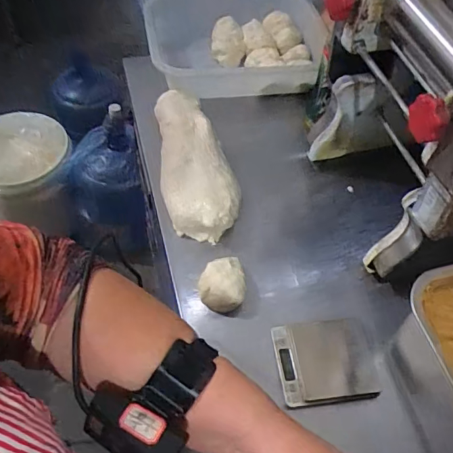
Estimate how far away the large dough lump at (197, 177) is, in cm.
75.0
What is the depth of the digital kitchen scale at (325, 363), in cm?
60.1
